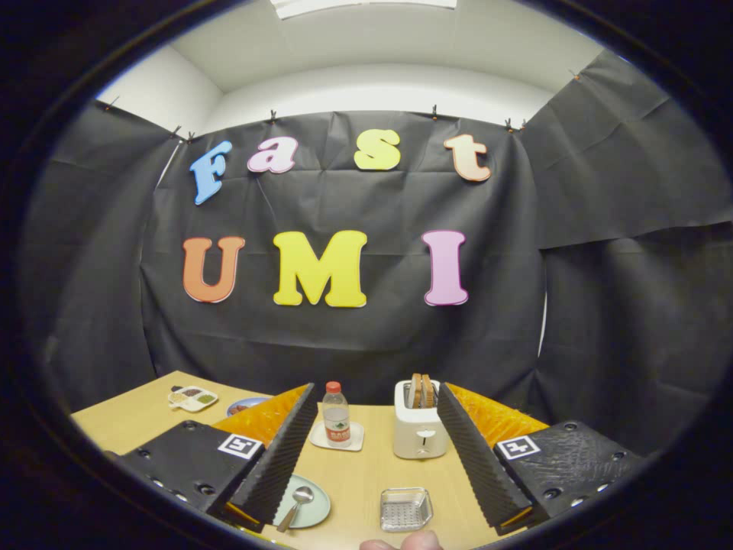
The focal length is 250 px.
How far away does the white toaster at pixel <418, 428> sit from the point where this was shot?
14.7in.

Find the distance between the white toaster at pixel <418, 428> and the surface at <314, 133>.
46.5in.

Can you estimate how far the surface at <306, 372> is from the surface at <322, 291>?
13.7in.

I'm wondering how far the surface at <418, 217> is from the surface at <570, 186>.
22.6in.

Estimate how far from the lens the surface at <418, 217> is.
32.5in.

